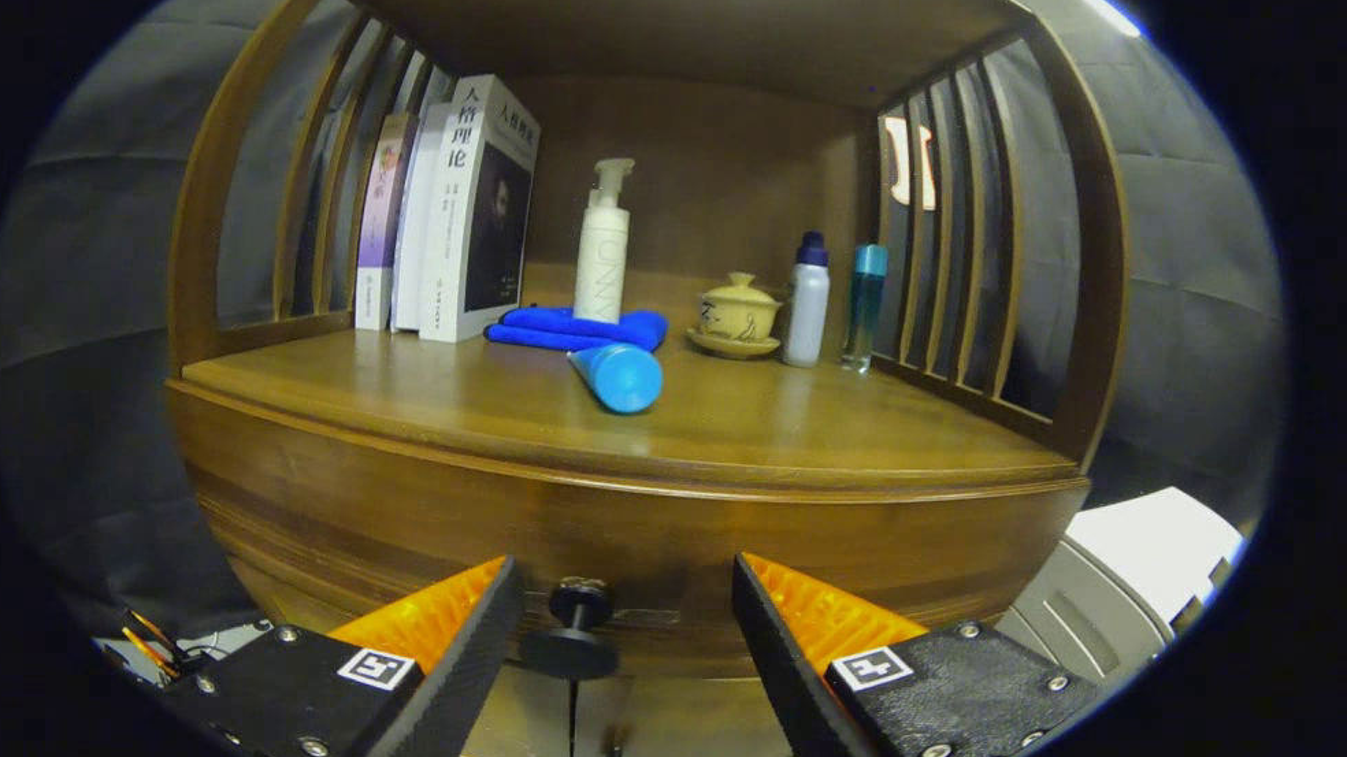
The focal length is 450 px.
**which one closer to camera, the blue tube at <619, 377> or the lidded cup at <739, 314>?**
Closer: the blue tube

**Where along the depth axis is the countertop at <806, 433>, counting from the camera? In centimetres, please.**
About 19.3cm from the camera.

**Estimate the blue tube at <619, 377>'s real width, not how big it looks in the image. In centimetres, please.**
3.5cm, roughly.

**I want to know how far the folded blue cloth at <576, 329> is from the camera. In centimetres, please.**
The folded blue cloth at <576, 329> sits about 35.4cm away.

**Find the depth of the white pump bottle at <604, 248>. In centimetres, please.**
I'd say 37.8cm.

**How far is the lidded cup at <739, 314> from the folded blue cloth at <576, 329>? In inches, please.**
About 5.4in, straight-line.

